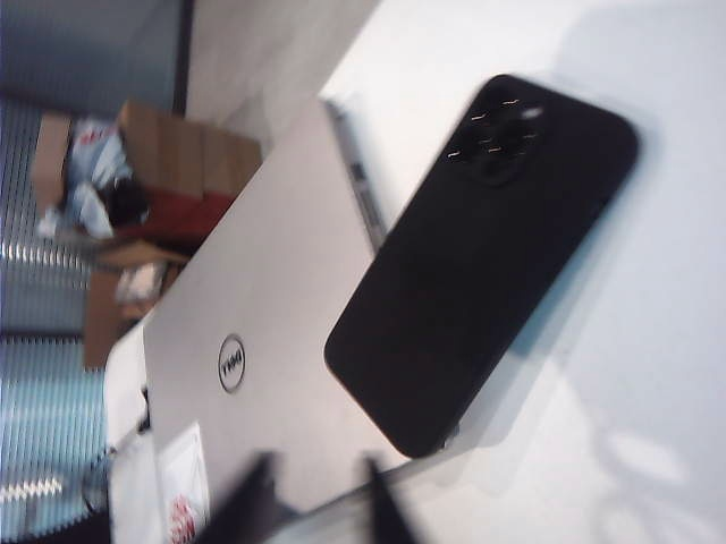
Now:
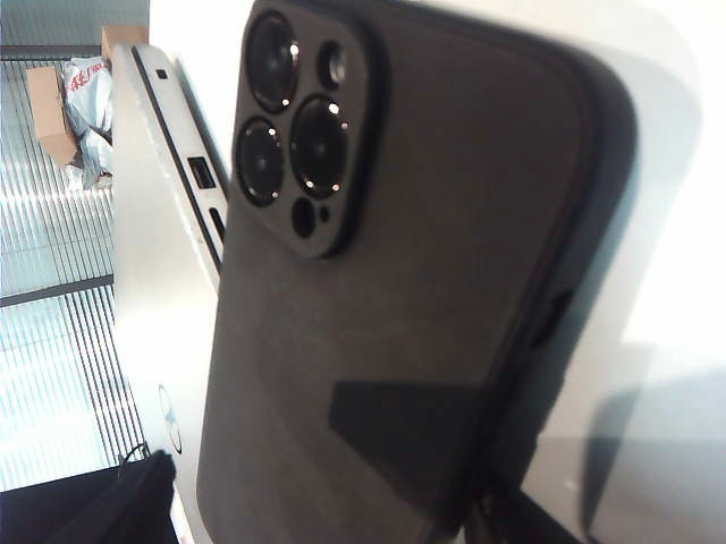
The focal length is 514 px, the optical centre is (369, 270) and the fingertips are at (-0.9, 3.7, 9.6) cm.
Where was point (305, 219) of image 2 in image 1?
[491, 169]
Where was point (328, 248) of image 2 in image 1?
[506, 179]
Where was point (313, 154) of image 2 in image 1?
[507, 142]
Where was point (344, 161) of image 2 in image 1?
[525, 145]
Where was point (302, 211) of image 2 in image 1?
[491, 166]
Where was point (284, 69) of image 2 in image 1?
[501, 109]
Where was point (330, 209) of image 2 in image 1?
[512, 163]
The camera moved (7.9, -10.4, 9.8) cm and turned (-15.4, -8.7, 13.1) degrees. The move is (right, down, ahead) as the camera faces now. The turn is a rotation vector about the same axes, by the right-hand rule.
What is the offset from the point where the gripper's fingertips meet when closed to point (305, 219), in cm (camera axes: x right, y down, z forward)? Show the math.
Same point in image 1: (491, 169)
Lens distortion: small
With the camera's turn undone = (491, 169) rotated by (15.4, 8.7, -13.1) degrees = (547, -35)
Shift in y = -35 − 219 = -254 px
Pixels from centre = -35 − 270 = -305 px
Depth = (focal length × move down − pixels from centre × move ahead) ÷ shift = (514 × (-10.4) − (-305) × 9.8) ÷ (-254) = (-5345.6 − (-2989)) ÷ (-254) = -2356.6 ÷ (-254) = 9.3 cm
Right of the camera = (x − centre x) × depth ÷ focal length = (305 − 369) × 9.3 ÷ 514 = -1.2 cm
Down from the camera = (y − centre y) × depth ÷ focal length = (219 − 270) × 9.3 ÷ 514 = -0.9 cm
Offset = (right, down, depth) − fingertips = (-1.2, -0.9, 9.3) − (-0.9, 3.7, 9.6) = (-0.3, -4.6, -0.3) cm
Between the fingers? no
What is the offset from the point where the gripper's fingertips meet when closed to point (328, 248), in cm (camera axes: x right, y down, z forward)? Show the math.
Same point in image 1: (506, 179)
Lens distortion: small
With the camera's turn undone = (506, 179) rotated by (15.4, 8.7, -13.1) degrees = (567, -28)
Shift in y = -28 − 248 = -276 px
Pixels from centre = -28 − 270 = -298 px
Depth = (focal length × move down − pixels from centre × move ahead) ÷ shift = (514 × (-10.4) − (-298) × 9.8) ÷ (-276) = (-5345.6 − (-2920.4)) ÷ (-276) = -2425.2 ÷ (-276) = 8.8 cm
Right of the camera = (x − centre x) × depth ÷ focal length = (328 − 369) × 8.8 ÷ 514 = -0.7 cm
Down from the camera = (y − centre y) × depth ÷ focal length = (248 − 270) × 8.8 ÷ 514 = -0.4 cm
Offset = (right, down, depth) − fingertips = (-0.7, -0.4, 8.8) − (-0.9, 3.7, 9.6) = (0.2, -4.1, -0.8) cm
Between the fingers? no
